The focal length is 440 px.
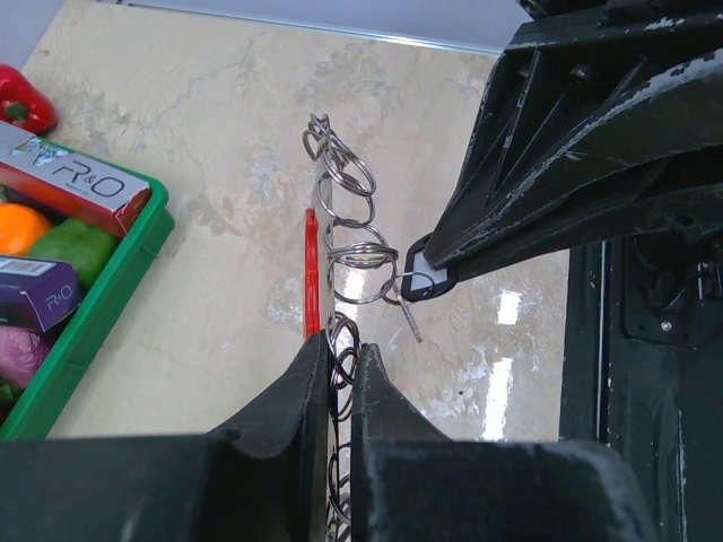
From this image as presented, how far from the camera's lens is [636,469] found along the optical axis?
0.032 metres

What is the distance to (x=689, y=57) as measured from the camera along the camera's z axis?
0.288ft

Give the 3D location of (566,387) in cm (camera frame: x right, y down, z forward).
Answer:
(18.6, 10.6, 41.1)

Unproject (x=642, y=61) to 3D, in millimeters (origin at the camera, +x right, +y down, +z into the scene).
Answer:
(62, -48, 98)

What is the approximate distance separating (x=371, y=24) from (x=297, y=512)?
2.140 feet

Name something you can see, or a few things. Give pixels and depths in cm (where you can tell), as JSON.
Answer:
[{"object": "red tag", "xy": [312, 277]}, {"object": "keyring", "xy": [353, 232]}, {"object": "green basket", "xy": [112, 282], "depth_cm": 39.6}]

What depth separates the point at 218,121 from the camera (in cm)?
52.8

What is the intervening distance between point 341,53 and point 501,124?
47.8 centimetres

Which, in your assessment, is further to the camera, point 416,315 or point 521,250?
point 416,315

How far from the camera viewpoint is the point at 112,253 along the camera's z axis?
1.370ft

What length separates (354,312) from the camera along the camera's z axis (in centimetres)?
44.1

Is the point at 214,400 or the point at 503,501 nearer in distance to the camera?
the point at 503,501

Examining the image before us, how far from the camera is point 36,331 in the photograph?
369 millimetres

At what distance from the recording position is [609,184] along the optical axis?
0.128 m

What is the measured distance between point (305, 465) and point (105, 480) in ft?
0.209

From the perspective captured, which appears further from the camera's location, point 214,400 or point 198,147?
point 198,147

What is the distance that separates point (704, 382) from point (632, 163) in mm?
405

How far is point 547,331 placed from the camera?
43.0 cm
